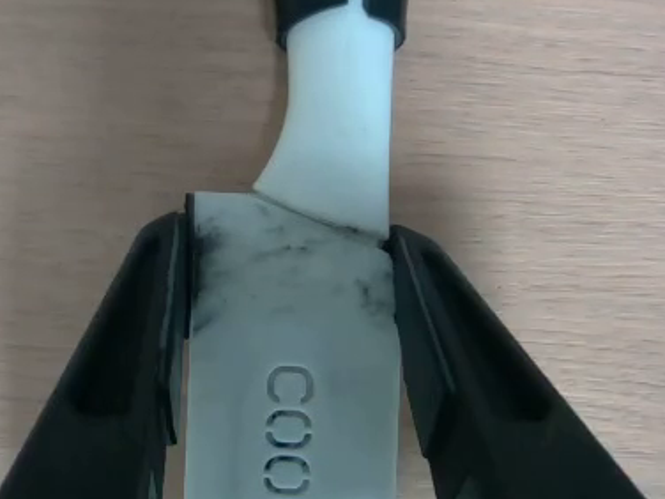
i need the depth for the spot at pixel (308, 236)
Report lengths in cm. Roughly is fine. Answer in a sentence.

The depth of the spot at pixel (308, 236) is 13 centimeters.

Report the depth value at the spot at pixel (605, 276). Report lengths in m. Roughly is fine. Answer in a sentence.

The spot at pixel (605, 276) lies at roughly 0.17 meters from the camera.

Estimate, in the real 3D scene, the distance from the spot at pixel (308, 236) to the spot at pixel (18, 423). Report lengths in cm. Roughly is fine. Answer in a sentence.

The 3D distance between the spot at pixel (308, 236) and the spot at pixel (18, 423) comes to 8 centimeters.

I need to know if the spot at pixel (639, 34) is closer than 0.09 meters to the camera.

no

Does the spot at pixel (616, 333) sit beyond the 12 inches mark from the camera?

no

